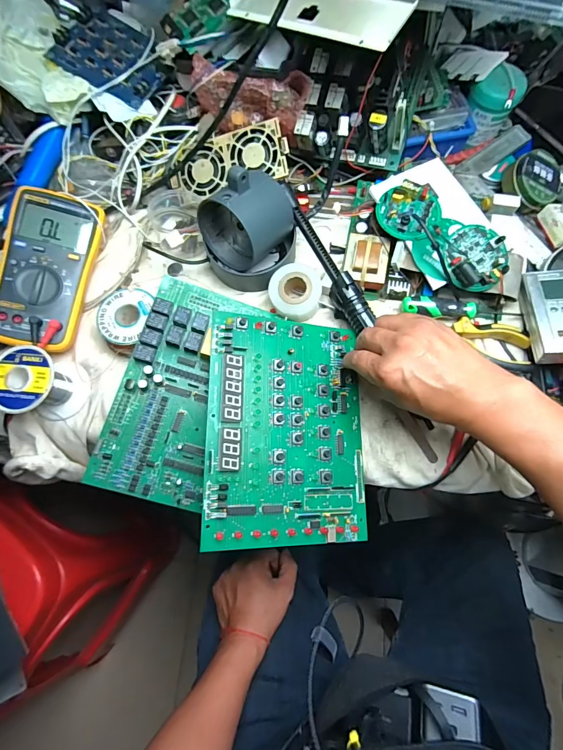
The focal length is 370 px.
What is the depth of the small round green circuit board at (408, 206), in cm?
41.1
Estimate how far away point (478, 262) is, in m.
0.391
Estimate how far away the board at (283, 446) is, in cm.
35.6
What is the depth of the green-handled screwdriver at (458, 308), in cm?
41.6
